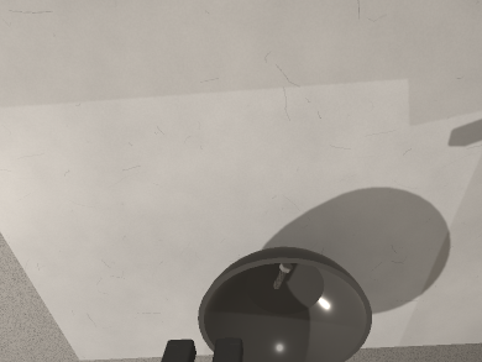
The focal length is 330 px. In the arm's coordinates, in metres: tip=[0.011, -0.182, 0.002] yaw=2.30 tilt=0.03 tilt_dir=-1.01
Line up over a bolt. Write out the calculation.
Bolt: at (282, 274)
Where the gripper would land: (235, 223)
Error right in the picture ≈ 0.024 m
Error up in the picture ≈ -0.030 m
Picture right, in the arm's axes = (cos(yaw), sin(yaw)) = (cos(2.30), sin(2.30)) = (-0.666, 0.746)
Picture up, in the arm's axes = (-sin(yaw), cos(yaw)) = (-0.746, -0.666)
Move = error right × picture right + error up × picture up = 0.024 × (-0.666, 0.746) + (-0.030) × (-0.746, -0.666) = (0.006, 0.038) m
Goal = tip + move = (0.011, -0.182) + (0.006, 0.038) = (0.017, -0.144) m
Distance to move = √(0.006² + 0.038²) = 0.038 m
Lined up before moving (within 0.02 m)? 0.038 ≥ 0.02, so no
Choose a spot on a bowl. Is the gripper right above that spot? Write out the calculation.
Bowl: at (288, 314)
Where the gripper would land: (235, 223)
Error right in the picture ≈ 0.029 m
Error up in the picture ≈ -0.067 m
Picture right, in the arm's axes = (cos(yaw), sin(yaw)) = (cos(2.30), sin(2.30)) = (-0.666, 0.746)
Picture up, in the arm's axes = (-sin(yaw), cos(yaw)) = (-0.746, -0.666)
Move = error right × picture right + error up × picture up = 0.029 × (-0.666, 0.746) + (-0.067) × (-0.746, -0.666) = (0.031, 0.066) m
Goal = tip + move = (0.011, -0.182) + (0.031, 0.066) = (0.042, -0.116) m
Distance to move = √(0.031² + 0.066²) = 0.073 m
Lined up (within 0.02 m)? 0.073 ≥ 0.02, so no
